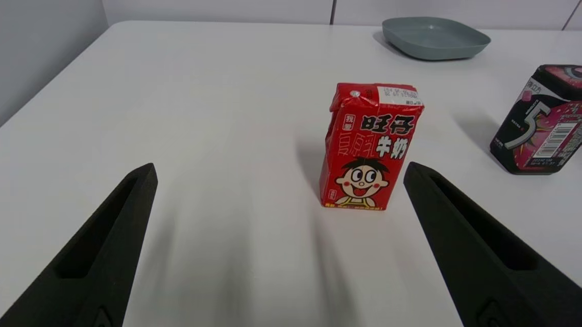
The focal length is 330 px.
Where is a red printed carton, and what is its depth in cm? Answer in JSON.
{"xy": [370, 146], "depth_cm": 20.6}
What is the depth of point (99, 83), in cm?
38.8
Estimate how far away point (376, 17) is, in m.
0.564
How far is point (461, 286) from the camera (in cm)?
8.7
